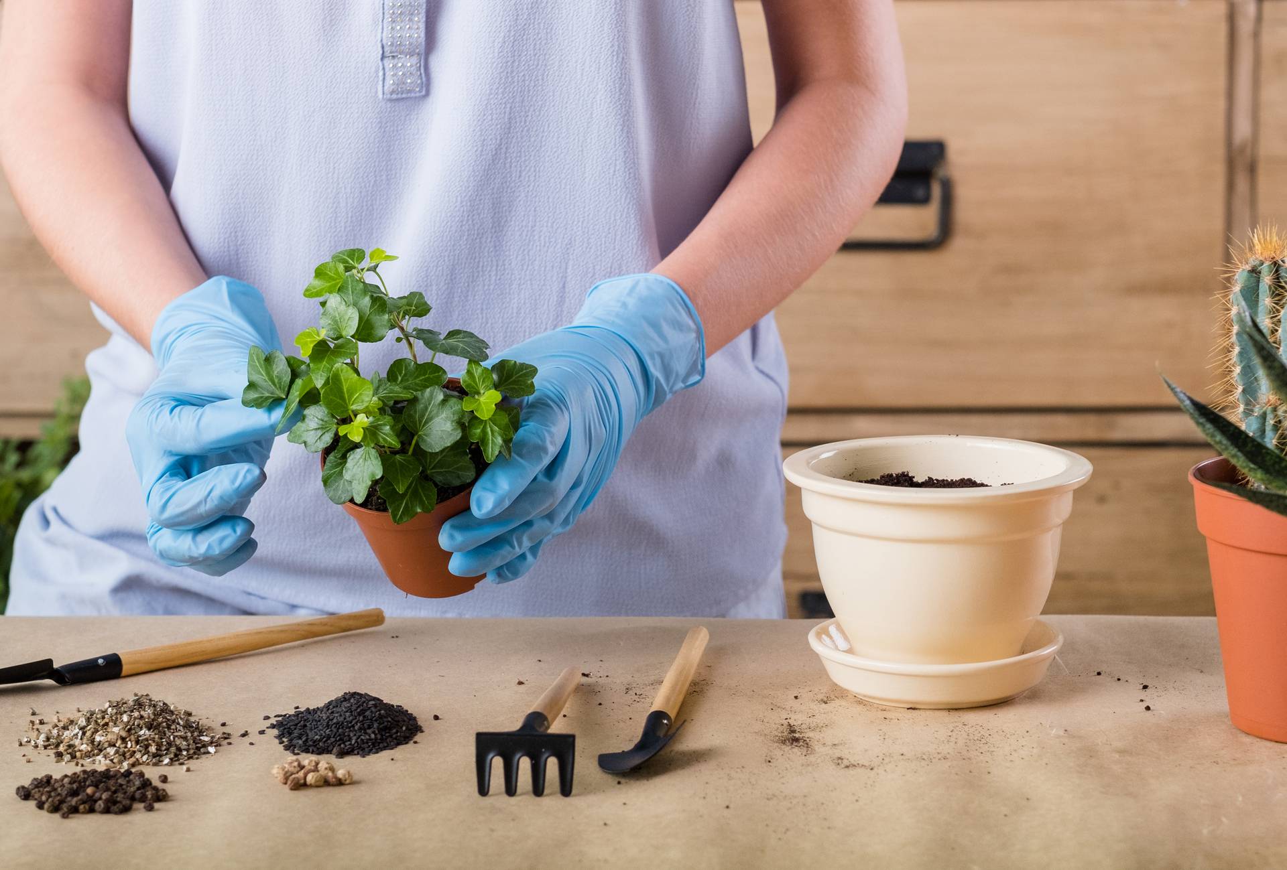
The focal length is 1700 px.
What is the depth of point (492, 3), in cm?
107.2
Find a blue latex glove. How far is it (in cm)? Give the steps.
Pixel: (578, 419)
Edge pixels: (467, 576), (673, 283)
Size in the image = √((673 − 467)² + (576 − 283)²) = 358 px
True size ≈ 19.8 cm
Distance = focal length × true size / size in the image = 1700 × 19.8 / 358 = 94.0 cm
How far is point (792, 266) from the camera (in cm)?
109.1
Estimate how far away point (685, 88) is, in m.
1.129
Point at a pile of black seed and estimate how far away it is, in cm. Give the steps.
Pixel: (93, 791)
Edge pixels: (16, 793), (167, 791)
Size in the image = √((167 − 16)² + (793 − 791)²) = 151 px
True size ≈ 7.0 cm
Distance = focal length × true size / size in the image = 1700 × 7.0 / 151 = 78.8 cm
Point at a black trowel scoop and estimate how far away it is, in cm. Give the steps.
Pixel: (661, 708)
Edge pixels: (623, 773), (707, 631)
Size in the image = √((707 − 623)² + (773 − 631)²) = 165 px
True size ≈ 8.1 cm
Distance = focal length × true size / size in the image = 1700 × 8.1 / 165 = 83.5 cm
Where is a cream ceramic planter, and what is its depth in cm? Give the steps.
Pixel: (936, 541)
Edge pixels: (815, 544), (1057, 541)
Size in the image = √((1057 − 815)² + (544 − 541)²) = 242 px
True size ≈ 12.0 cm
Distance = focal length × true size / size in the image = 1700 × 12.0 / 242 = 84.3 cm
